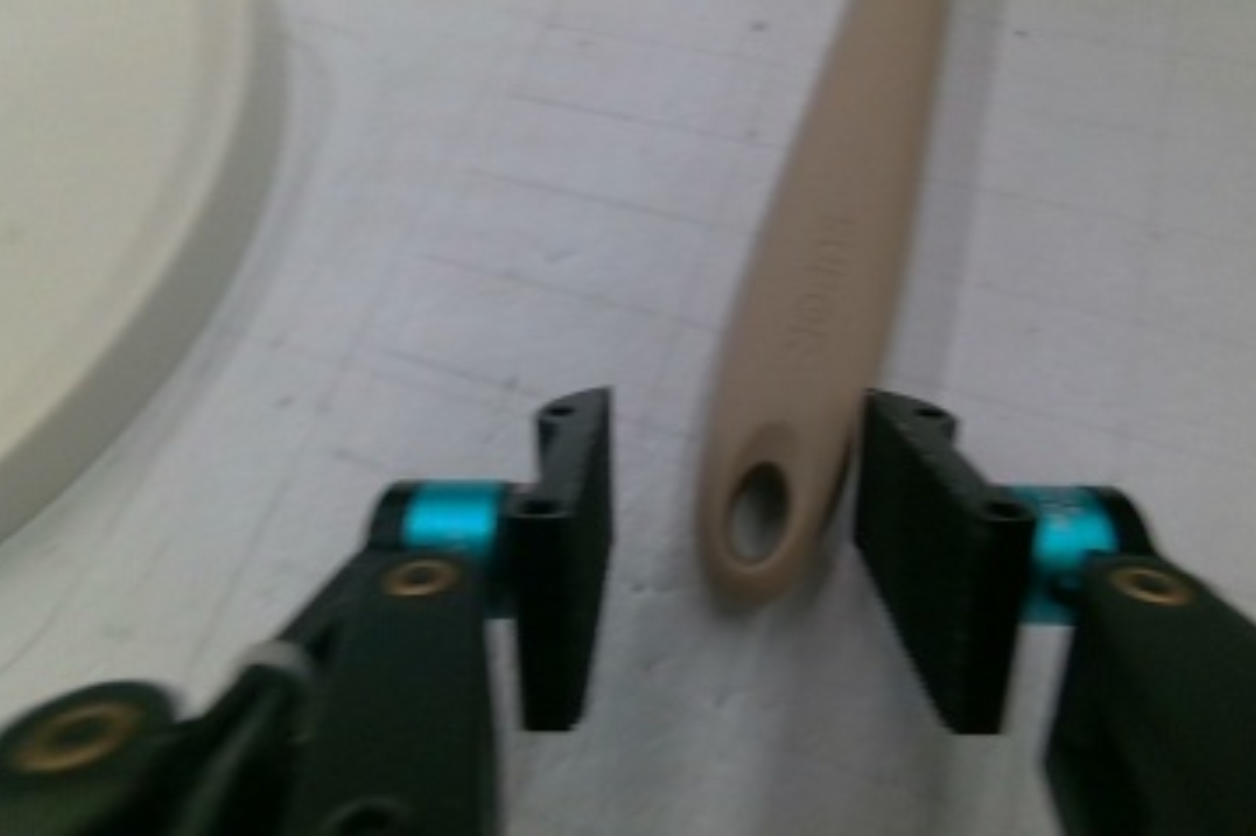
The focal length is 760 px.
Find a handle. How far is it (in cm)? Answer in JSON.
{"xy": [816, 302], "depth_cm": 10.9}
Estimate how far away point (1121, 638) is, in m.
0.06
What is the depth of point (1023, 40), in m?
0.15
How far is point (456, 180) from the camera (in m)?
0.14
